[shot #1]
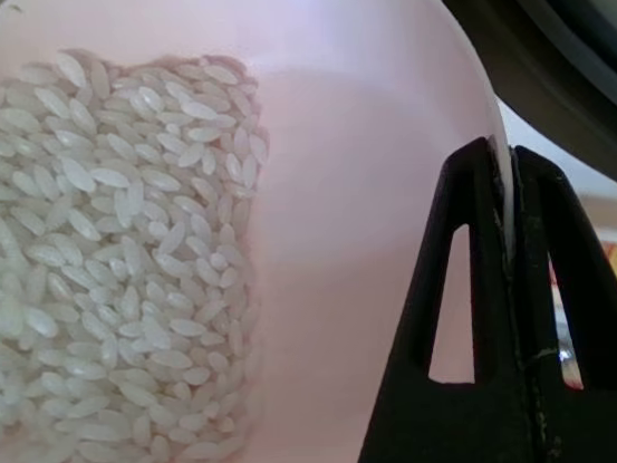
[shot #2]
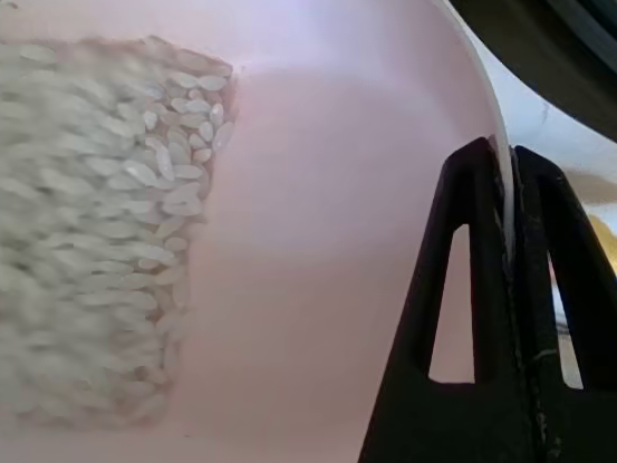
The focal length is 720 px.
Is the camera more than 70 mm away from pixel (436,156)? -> yep
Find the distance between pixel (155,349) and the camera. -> 184 mm
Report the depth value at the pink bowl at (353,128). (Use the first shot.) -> 176 mm
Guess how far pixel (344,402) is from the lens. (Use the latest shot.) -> 170 mm
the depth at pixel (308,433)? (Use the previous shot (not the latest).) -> 175 mm
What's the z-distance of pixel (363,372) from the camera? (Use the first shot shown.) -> 171 mm
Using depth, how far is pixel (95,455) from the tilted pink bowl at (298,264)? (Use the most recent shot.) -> 62 mm
